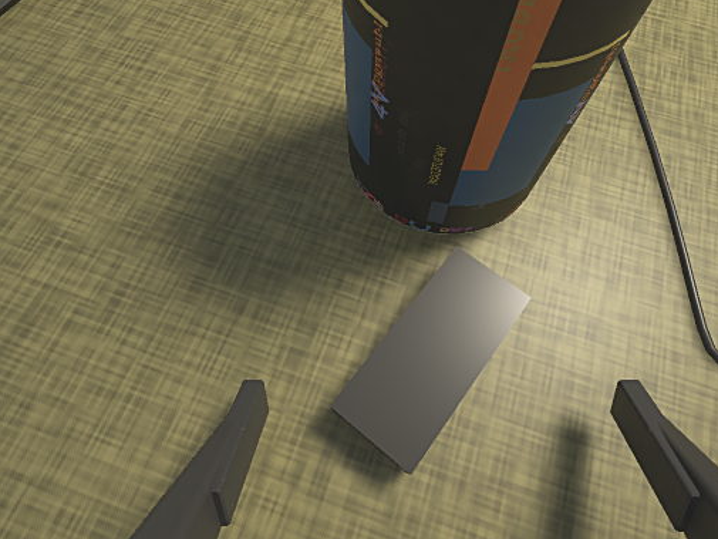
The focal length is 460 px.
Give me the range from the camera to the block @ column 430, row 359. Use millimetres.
around 136 mm
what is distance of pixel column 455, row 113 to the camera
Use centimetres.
around 10.6 cm
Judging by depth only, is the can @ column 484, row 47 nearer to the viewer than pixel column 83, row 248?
yes
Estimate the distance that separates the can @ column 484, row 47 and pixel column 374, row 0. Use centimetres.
around 2.5 cm
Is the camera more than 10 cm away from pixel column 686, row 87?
yes
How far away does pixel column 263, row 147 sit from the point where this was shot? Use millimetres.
around 183 mm
